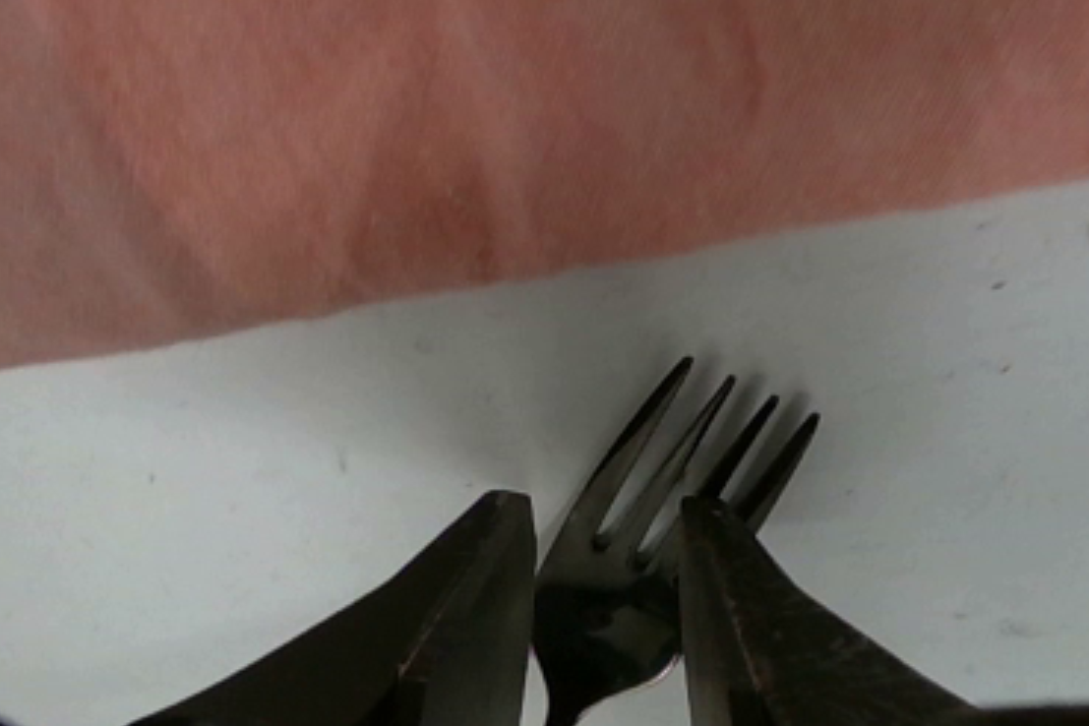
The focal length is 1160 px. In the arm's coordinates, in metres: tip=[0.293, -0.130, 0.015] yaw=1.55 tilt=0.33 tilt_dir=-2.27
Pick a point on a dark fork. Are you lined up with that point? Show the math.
Dark fork: pixel (609, 618)
Going straight down, the gripper lands at: (600, 517)
Gap right in the picture ≈ 0.002 m
Gap up in the picture ≈ -0.013 m
Picture right, in the arm's axes = (cos(yaw), sin(yaw)) = (cos(1.55), sin(1.55)) = (0.021, 1.000)
Picture up, in the arm's axes = (-sin(yaw), cos(yaw)) = (-1.000, 0.021)
Move = gap right × picture right + gap up × picture up = 0.002 × (0.021, 1.000) + (-0.013) × (-1.000, 0.021) = (0.013, 0.002) m
New position = tip + move = (0.293, -0.130) + (0.013, 0.002) = (0.306, -0.128) m
Length of the move = √(0.013² + 0.002²) = 0.013 m
Lined up (within 0.02 m)? 0.013 < 0.02, so yes
